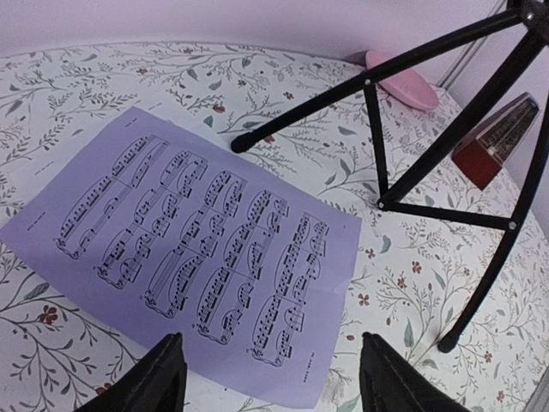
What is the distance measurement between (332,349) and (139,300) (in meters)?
0.164

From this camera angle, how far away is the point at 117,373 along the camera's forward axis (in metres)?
0.166

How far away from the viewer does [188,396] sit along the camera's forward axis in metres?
0.174

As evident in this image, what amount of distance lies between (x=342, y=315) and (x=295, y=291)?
0.170ft

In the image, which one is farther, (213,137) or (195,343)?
(213,137)

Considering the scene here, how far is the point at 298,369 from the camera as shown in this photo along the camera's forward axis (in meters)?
0.209

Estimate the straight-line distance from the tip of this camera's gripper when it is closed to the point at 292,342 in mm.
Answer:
142

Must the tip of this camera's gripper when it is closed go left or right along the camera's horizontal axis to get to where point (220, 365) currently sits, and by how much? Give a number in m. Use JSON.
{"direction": "left", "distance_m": 0.039}

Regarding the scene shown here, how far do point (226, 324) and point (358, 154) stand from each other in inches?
11.06

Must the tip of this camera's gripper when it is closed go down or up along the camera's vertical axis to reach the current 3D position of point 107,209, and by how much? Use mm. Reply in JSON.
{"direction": "up", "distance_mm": 46}

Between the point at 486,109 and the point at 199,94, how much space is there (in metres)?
0.324

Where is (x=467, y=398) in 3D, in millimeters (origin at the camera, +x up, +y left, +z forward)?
(-224, -223, 230)

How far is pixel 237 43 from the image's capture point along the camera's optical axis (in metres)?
0.484

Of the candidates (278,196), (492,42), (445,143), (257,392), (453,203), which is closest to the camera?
(257,392)

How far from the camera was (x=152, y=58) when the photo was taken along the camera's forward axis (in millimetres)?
369

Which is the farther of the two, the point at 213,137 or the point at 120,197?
the point at 213,137

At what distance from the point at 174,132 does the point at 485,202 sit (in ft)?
1.764

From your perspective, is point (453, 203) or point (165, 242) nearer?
point (165, 242)

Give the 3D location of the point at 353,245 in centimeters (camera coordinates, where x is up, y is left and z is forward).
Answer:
(-4.5, -8.5, 29.5)

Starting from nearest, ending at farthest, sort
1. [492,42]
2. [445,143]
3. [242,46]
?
[445,143], [242,46], [492,42]

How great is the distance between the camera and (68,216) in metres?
0.215

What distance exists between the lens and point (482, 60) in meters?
0.635

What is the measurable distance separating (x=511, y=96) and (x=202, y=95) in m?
0.792

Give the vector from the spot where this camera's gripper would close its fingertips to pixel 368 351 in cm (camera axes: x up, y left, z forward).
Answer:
(0.2, -3.2, -0.8)

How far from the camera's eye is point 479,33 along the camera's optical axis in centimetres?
15.0

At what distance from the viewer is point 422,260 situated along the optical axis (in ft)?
1.046

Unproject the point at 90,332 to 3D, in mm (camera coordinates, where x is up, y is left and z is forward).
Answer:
(-97, 135, 175)
